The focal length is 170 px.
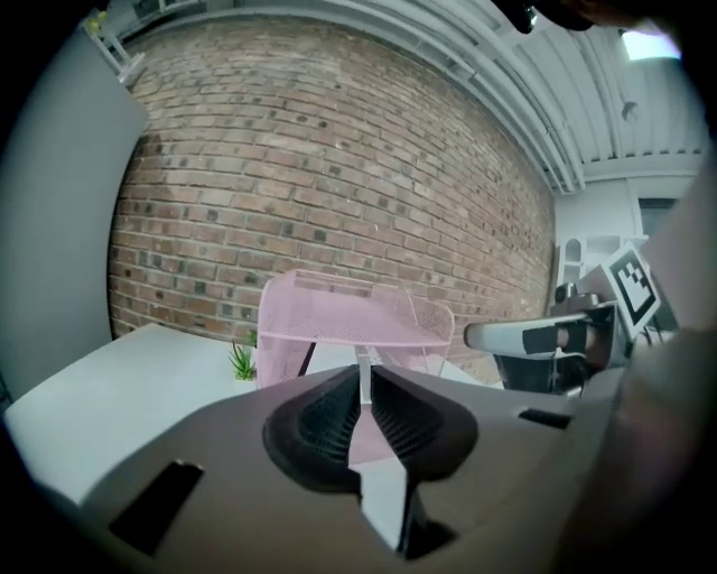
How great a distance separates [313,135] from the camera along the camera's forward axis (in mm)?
462

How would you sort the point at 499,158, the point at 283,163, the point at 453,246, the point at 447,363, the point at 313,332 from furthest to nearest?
the point at 499,158 > the point at 453,246 > the point at 447,363 > the point at 283,163 > the point at 313,332

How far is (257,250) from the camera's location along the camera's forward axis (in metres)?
0.47

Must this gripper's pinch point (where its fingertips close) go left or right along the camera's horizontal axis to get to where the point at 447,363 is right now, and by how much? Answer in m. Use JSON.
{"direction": "right", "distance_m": 0.357}

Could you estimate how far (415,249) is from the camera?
2.127 feet

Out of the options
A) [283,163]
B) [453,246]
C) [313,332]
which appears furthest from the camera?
[453,246]

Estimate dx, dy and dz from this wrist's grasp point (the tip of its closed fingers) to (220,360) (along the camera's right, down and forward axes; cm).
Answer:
(-40.0, 16.0, 25.7)

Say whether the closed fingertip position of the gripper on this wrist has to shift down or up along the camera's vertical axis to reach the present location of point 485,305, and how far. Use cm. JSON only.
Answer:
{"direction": "down", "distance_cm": 7.3}

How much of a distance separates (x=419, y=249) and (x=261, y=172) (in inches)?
24.91

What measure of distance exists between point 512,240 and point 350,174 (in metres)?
1.14

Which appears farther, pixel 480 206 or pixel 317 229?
pixel 480 206

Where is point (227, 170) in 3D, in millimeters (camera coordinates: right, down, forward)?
(-424, -361, 396)

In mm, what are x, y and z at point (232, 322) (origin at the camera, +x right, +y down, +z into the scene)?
(-419, 125, 467)

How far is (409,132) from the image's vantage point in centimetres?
57.3

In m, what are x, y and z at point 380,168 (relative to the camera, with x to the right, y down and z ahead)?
(0.072, -0.431, 0.558)

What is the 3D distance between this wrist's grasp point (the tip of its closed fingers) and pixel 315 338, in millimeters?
66

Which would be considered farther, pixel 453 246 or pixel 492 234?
pixel 492 234

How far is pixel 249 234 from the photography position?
454 mm

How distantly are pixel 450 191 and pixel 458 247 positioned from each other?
0.27 metres

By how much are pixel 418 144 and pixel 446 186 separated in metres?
0.23

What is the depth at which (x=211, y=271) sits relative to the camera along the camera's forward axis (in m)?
0.43

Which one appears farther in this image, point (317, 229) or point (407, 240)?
point (407, 240)

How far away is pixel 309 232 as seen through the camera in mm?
514

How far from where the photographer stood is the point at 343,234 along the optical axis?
1.805 ft

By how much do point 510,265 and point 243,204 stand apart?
1.46 metres

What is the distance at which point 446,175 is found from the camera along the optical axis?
2.165ft

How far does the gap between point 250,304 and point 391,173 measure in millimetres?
684
